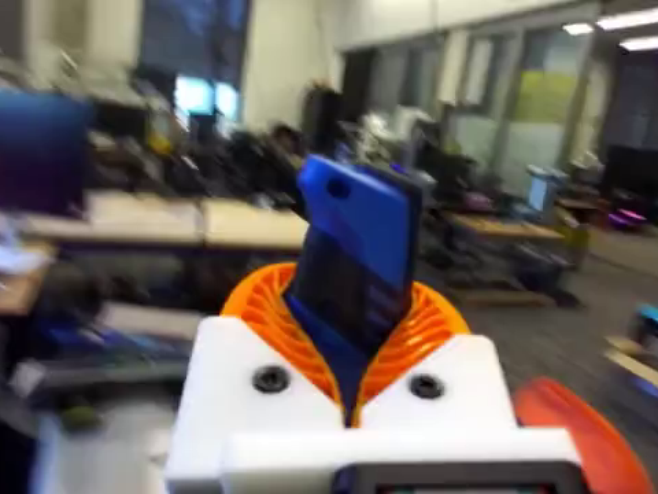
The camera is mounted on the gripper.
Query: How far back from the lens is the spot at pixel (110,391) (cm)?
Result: 29 cm
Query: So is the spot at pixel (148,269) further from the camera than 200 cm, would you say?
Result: Yep
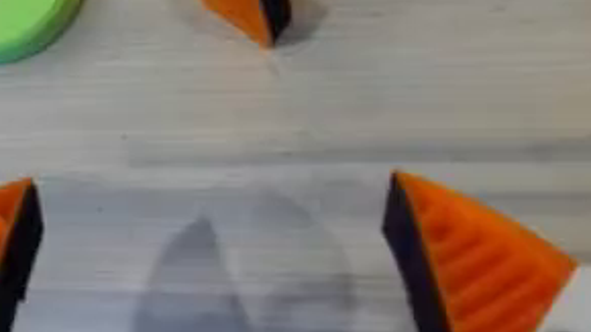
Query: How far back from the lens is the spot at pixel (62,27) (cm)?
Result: 34 cm
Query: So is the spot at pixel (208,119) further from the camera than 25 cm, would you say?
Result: Yep
